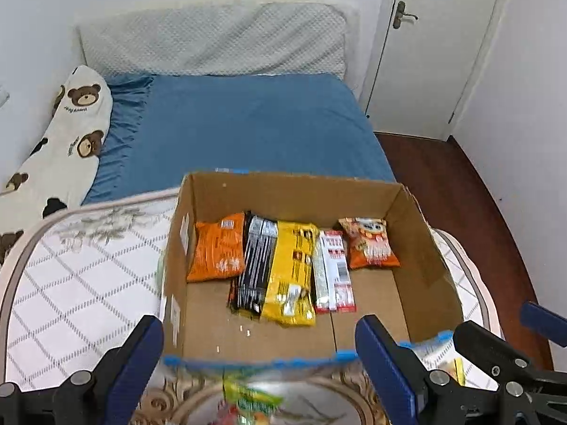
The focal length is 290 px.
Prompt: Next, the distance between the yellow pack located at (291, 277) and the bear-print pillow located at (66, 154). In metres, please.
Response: 1.026 metres

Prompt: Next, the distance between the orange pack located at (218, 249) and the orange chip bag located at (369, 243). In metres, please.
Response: 0.214 metres

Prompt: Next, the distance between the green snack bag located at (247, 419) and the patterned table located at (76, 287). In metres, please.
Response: 0.276 metres

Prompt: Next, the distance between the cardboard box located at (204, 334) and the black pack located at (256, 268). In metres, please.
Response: 0.106 metres

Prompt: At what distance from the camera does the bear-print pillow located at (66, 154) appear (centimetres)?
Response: 92.2 centimetres

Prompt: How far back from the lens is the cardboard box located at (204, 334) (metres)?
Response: 0.340 metres

